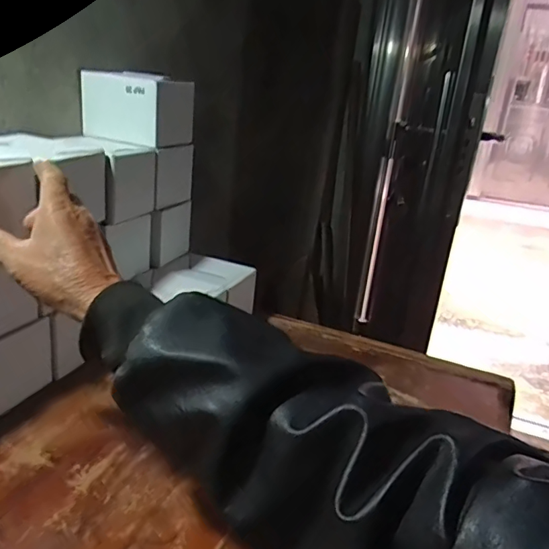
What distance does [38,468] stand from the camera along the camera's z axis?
0.448m

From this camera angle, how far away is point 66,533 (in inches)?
15.38

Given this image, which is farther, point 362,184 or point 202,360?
point 362,184

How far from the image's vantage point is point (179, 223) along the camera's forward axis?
2.401 ft

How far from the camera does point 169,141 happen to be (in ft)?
2.155

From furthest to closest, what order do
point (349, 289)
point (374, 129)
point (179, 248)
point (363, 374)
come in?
point (349, 289), point (374, 129), point (179, 248), point (363, 374)

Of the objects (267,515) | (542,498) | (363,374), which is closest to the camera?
(542,498)

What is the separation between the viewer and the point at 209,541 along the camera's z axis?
1.266 ft

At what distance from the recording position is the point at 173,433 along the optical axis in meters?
0.339

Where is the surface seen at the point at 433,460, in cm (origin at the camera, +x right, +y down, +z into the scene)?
(9.0, 10.5, 28.6)

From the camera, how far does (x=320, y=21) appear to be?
129.4 cm

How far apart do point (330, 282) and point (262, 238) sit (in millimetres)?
444

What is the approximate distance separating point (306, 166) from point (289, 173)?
2.15 inches

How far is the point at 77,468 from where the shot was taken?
45.4 cm

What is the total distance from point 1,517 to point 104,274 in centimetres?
20.9

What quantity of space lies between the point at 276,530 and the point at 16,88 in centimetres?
54.2

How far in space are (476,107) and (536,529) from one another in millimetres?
883

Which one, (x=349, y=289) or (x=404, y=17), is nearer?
(x=404, y=17)

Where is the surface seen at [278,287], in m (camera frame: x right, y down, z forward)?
(0.012, 0.041, 1.591)

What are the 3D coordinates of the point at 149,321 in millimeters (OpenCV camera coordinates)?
(-88, 33, 354)

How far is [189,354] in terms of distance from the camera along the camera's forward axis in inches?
13.07

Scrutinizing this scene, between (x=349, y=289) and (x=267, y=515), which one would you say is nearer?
(x=267, y=515)

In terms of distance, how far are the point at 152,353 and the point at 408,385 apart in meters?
0.407
